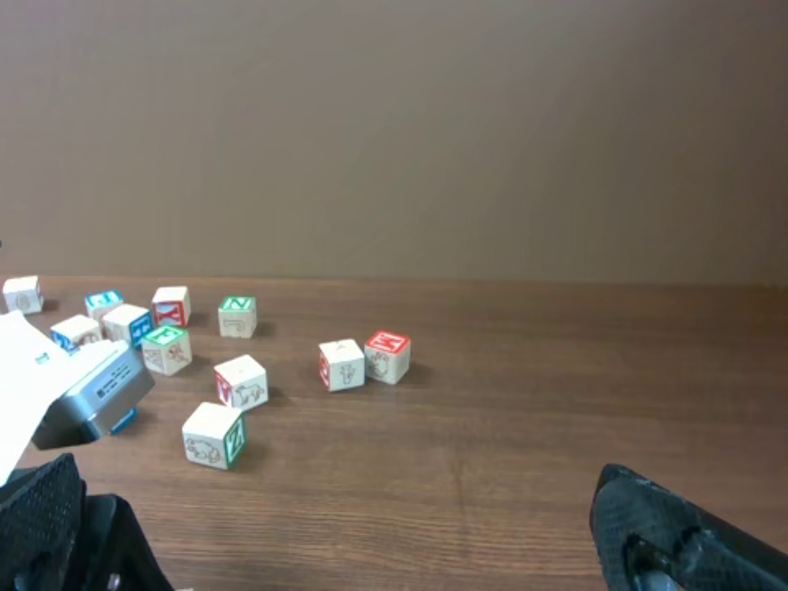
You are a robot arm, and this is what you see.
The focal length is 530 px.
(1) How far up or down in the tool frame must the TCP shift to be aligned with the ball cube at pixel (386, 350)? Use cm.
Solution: 15.1 centimetres down
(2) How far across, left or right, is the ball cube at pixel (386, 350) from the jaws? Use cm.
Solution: 3.9 centimetres right
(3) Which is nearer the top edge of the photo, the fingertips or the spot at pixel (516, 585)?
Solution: the fingertips
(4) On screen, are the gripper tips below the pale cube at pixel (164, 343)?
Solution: yes
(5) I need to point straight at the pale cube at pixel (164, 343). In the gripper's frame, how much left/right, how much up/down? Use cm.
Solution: 14.4 centimetres left and 15.0 centimetres down
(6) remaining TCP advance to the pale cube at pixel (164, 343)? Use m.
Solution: approximately 0.311 metres
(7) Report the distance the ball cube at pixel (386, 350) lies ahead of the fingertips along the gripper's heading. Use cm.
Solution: approximately 30.4 centimetres
